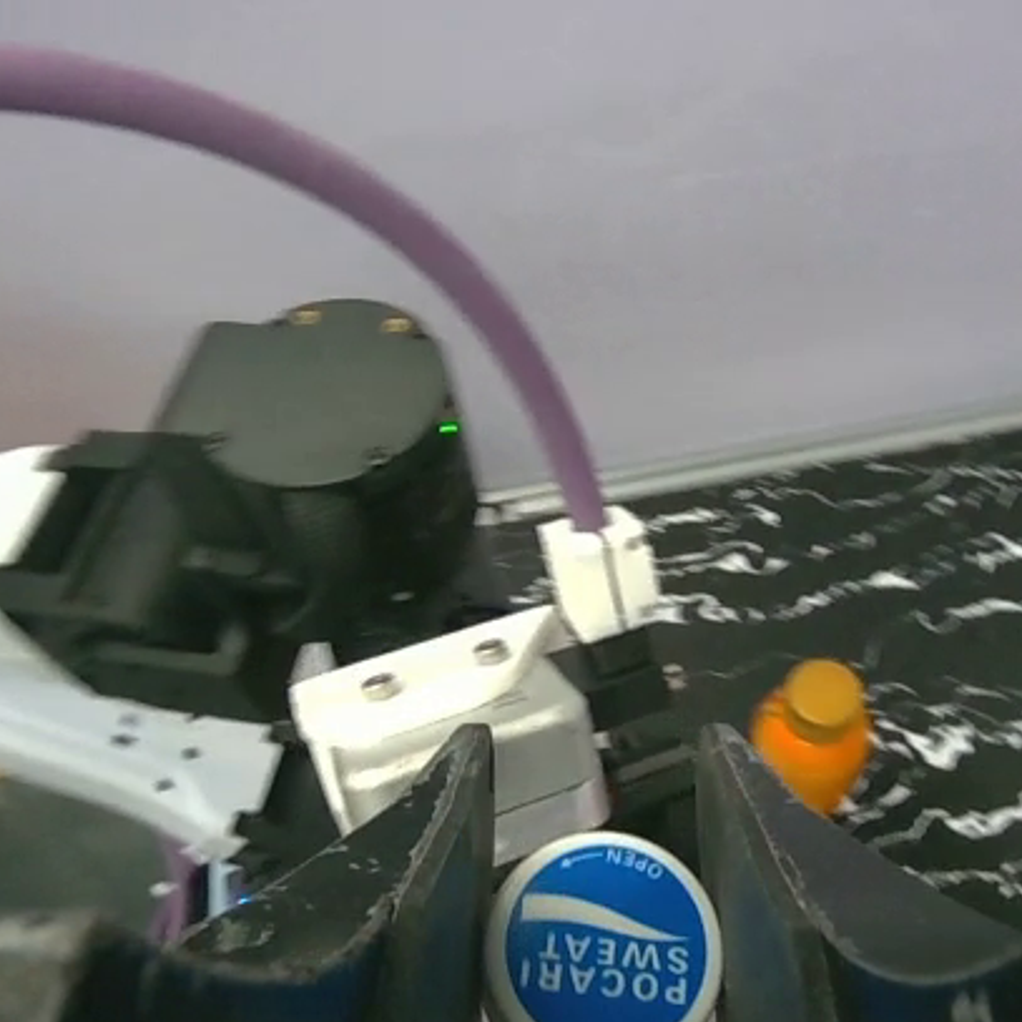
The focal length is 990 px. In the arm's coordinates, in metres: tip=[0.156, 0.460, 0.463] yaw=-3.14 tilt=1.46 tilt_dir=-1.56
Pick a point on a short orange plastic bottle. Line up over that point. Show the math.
Short orange plastic bottle: pixel (812, 734)
Spot straight below the gripper: (606, 787)
Gap right in the picture ≈ 0.092 m
Gap up in the picture ≈ 0.168 m
Picture right, in the arm's axes = (cos(yaw), sin(yaw)) = (cos(-3.14), sin(-3.14)) = (-1.000, -0.002)
Picture up, in the arm's axes = (-sin(yaw), cos(yaw)) = (0.002, -1.000)
Move = gap right × picture right + gap up × picture up = 0.092 × (-1.000, -0.002) + 0.168 × (0.002, -1.000) = (-0.092, -0.168) m
Target = tip + move = (0.156, 0.460) + (-0.092, -0.168) = (0.064, 0.292) m
Length of the move = √((-0.092)² + (-0.168)²) = 0.192 m
Lined up already (within 0.02 m)? 0.192 ≥ 0.02, so no
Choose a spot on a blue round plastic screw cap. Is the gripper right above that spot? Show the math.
Blue round plastic screw cap: pixel (603, 955)
Spot straight below the gripper: (606, 787)
Gap right in the picture ≈ 0.002 m
Gap up in the picture ≈ -0.037 m
Picture right, in the arm's axes = (cos(yaw), sin(yaw)) = (cos(-3.14), sin(-3.14)) = (-1.000, -0.002)
Picture up, in the arm's axes = (-sin(yaw), cos(yaw)) = (0.002, -1.000)
Move = gap right × picture right + gap up × picture up = 0.002 × (-1.000, -0.002) + (-0.037) × (0.002, -1.000) = (-0.002, 0.037) m
Target = tip + move = (0.156, 0.460) + (-0.002, 0.037) = (0.154, 0.497) m
Length of the move = √((-0.002)² + 0.037²) = 0.037 m
Lined up (within 0.02 m)? 0.037 ≥ 0.02, so no
